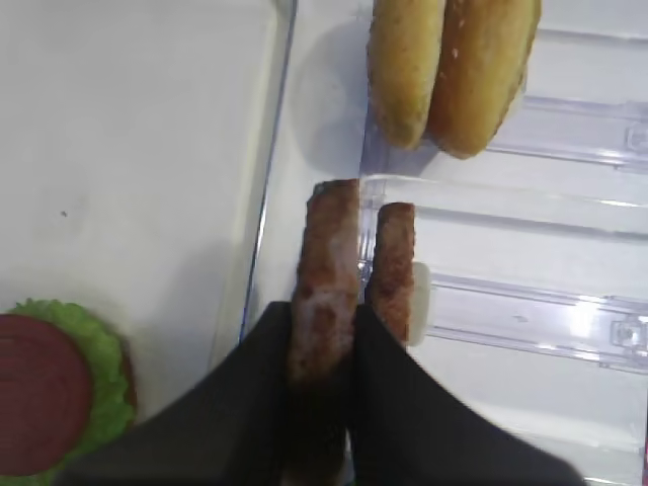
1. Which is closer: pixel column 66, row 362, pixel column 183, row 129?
Pixel column 66, row 362 sits closer.
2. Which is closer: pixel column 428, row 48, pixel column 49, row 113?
Pixel column 428, row 48 sits closer.
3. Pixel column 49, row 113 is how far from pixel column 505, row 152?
Somewhere around 279 millimeters.
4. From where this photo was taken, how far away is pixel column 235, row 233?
About 293 millimeters from the camera.
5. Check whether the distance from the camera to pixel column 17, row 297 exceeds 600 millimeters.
No
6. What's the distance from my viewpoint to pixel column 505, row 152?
It's about 291 millimeters away.
